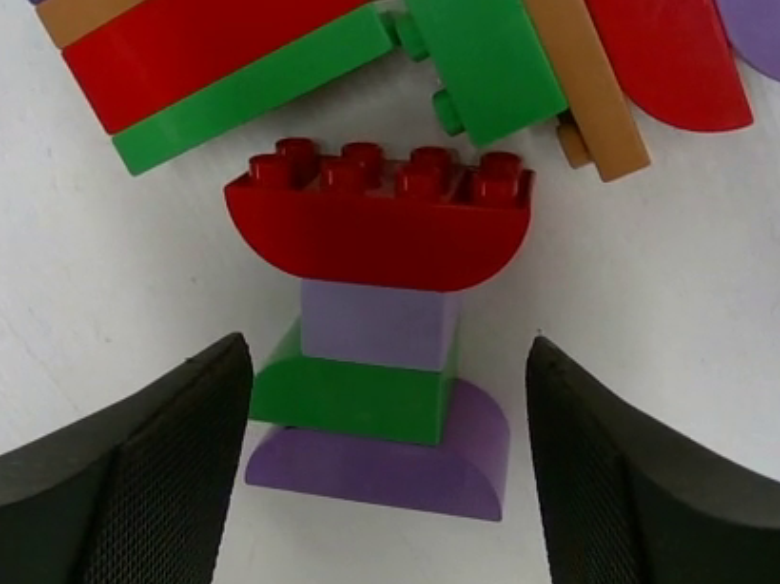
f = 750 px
**fingertips to the purple brick @ (385,326), forward component along the tool axis only?**
11 millimeters

**How far is it, along the gripper's heading, from the fingertips to the small green brick @ (360,38)?**
39 millimeters

**By how much, and which way, is the small green brick @ (360,38) off to the side of the gripper?**
left 5 millimeters

